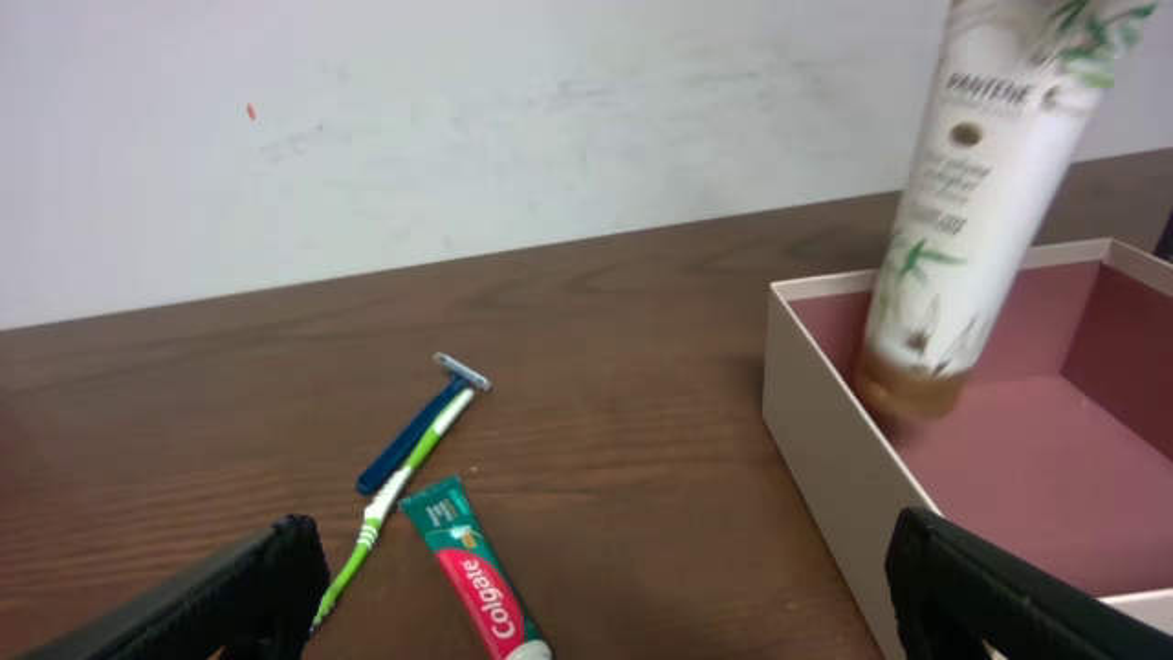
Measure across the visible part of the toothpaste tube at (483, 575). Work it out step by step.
True size ~ 2.2 cm
Edge pixels: (456, 590), (501, 566)
Size in the image = sqrt((501 - 456)**2 + (590 - 566)**2) = 51 px
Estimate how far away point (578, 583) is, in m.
0.28
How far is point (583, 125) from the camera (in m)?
0.56
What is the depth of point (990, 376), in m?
0.36
